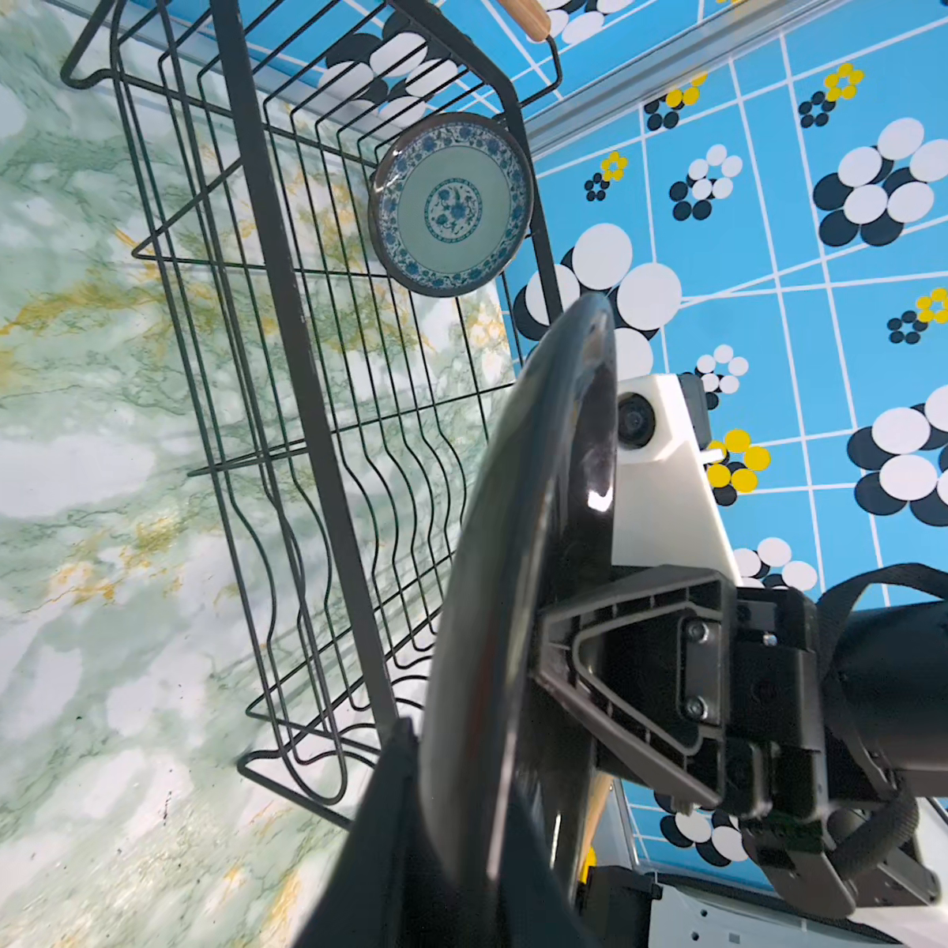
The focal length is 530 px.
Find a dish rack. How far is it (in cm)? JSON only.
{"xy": [345, 393], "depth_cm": 45.7}
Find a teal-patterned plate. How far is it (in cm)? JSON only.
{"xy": [450, 195], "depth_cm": 48.5}
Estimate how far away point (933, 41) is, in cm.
50.3
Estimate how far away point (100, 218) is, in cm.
30.7
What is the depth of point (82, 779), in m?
0.262
